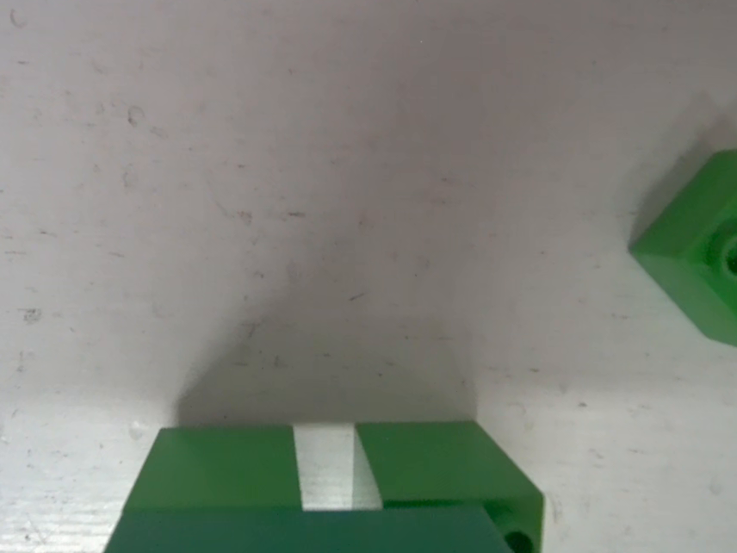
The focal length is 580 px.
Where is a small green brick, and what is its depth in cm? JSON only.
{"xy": [430, 462], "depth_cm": 12.6}
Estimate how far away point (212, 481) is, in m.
0.112
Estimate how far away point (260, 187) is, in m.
0.137
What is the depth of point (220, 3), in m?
0.130
